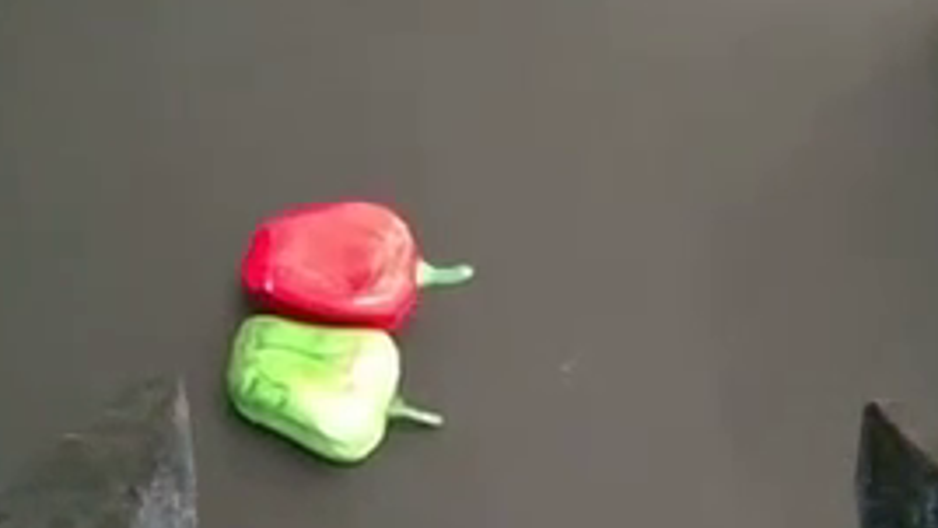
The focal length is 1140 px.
How should the green pepper at (313,375) be displaced, using the camera's left/right, up/down and forward/back directions, so that it sits where the small red pepper at (334,270) is? 0.3 centimetres to the right, 2.2 centimetres up and 0.9 centimetres forward.
Is the small red pepper at (334,270) too wide for the robot's fingers, which open to 7 centimetres? Write 1 for yes and 0 for no. 0
